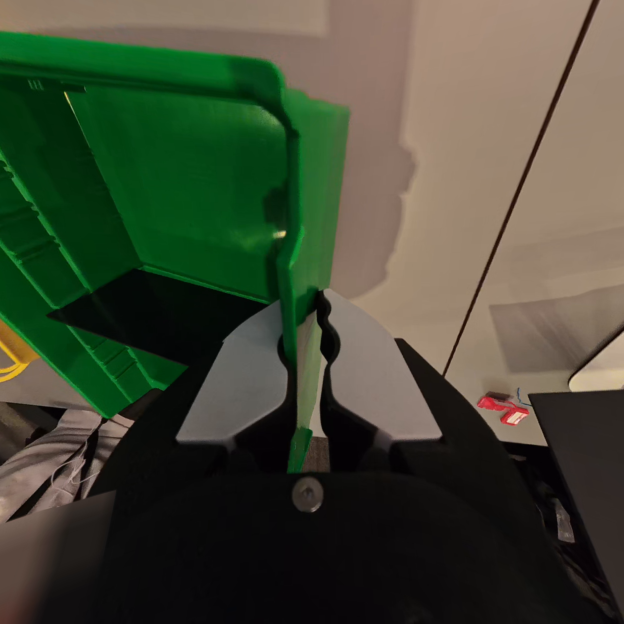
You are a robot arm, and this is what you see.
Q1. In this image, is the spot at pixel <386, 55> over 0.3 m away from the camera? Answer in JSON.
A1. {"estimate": false}

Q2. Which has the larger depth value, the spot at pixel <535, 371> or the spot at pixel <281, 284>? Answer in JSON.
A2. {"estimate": "spot at pixel <535, 371>"}

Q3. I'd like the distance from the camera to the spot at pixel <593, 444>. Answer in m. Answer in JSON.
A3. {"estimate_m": 0.184}

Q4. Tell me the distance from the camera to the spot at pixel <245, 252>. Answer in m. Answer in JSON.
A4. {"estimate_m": 0.189}

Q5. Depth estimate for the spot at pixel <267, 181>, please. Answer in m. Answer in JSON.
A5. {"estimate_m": 0.153}

